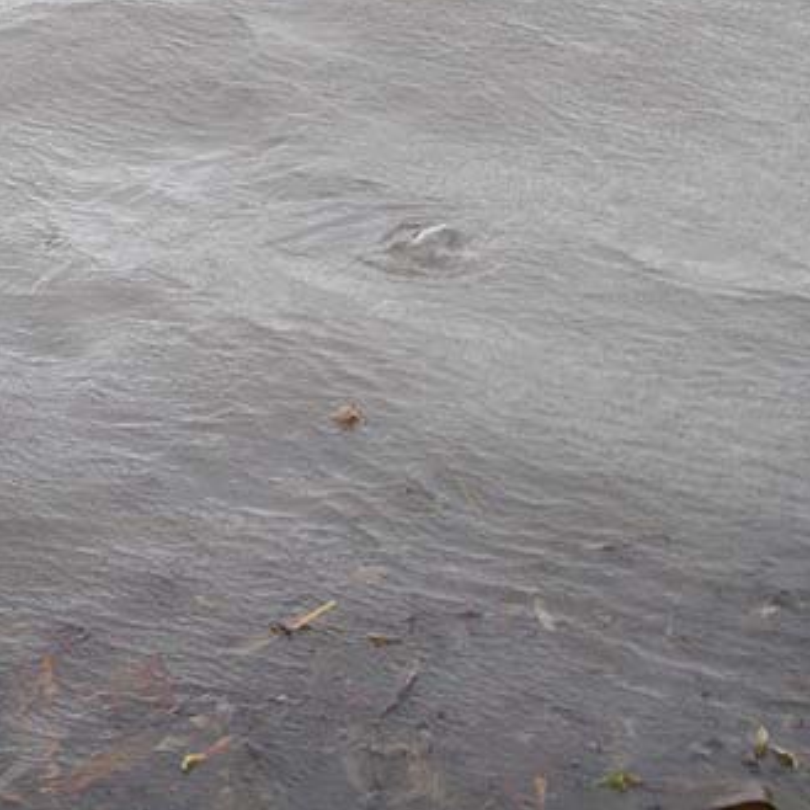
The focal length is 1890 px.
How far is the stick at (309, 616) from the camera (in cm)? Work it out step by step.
Endpoints: (274, 632), (338, 603)
Physical span ≈ 8.5 cm
Span in the image = sqrt((338 - 274)^2 + (632 - 603)^2) = 70 px
Depth = focal length * physical span / span in the image = 1890 * 8.5 / 70 = 229.5 cm
